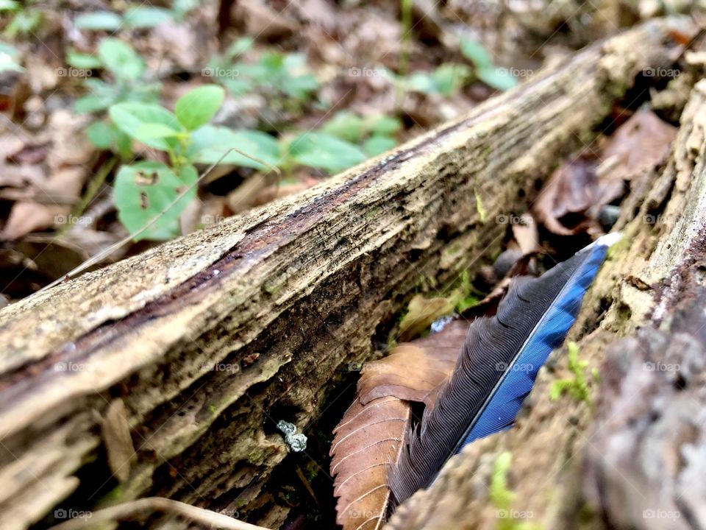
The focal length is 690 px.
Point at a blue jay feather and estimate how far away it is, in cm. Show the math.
Pixel: (496, 366)
Edges: (393, 499), (611, 234)
Apparent span = sqrt((611 - 393)^2 + (499 - 234)^2) = 343 px
Actual span ≈ 8.6 cm
Depth = focal length * actual span / apparent span = 690 * 8.6 / 343 = 17.3 cm
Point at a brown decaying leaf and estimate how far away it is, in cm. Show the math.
Pixel: (603, 173)
Edges: (540, 221), (666, 123)
Apparent span = sqrt((666 - 540)^2 + (221 - 123)^2) = 160 px
Actual span ≈ 6.0 cm
Depth = focal length * actual span / apparent span = 690 * 6.0 / 160 = 25.9 cm
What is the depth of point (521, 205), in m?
0.252
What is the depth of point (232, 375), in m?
0.157
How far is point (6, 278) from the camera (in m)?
0.235
